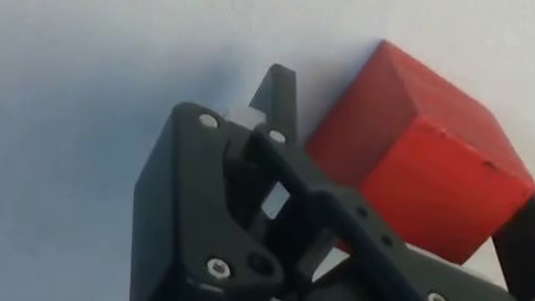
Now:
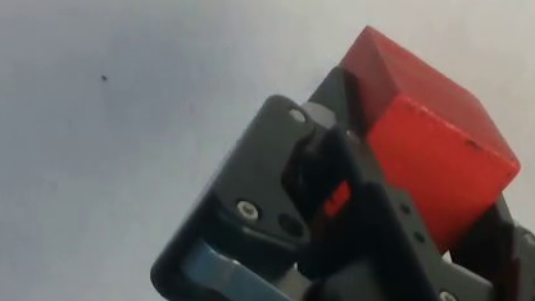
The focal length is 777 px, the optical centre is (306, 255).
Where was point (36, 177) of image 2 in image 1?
out of view
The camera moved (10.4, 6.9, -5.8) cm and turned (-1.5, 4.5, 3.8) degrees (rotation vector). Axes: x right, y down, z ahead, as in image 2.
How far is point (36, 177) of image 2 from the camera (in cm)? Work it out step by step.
In image 1: out of view, so can't triangulate
Depth by eye ≈ 39.1 cm
